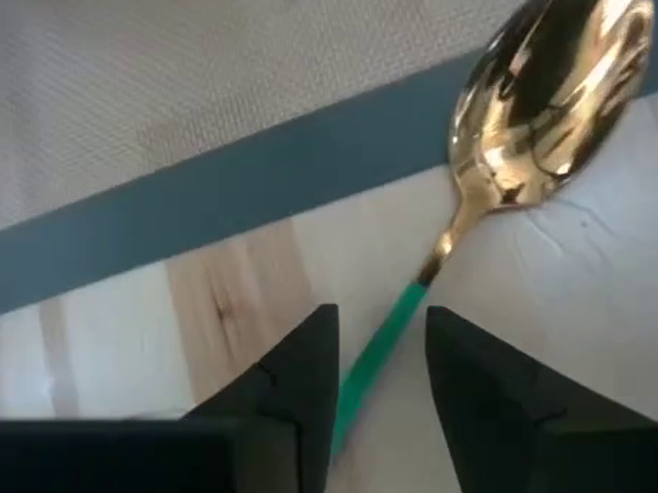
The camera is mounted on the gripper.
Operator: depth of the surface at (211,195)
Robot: ~5.2 inches.
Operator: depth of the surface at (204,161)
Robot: ~5.3 inches.
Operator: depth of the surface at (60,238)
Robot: ~5.7 inches.
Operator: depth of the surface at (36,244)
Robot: ~5.8 inches.
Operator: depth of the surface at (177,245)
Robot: ~5.2 inches.
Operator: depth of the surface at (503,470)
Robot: ~2.6 inches.
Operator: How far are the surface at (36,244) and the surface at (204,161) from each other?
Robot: ~2.4 inches.
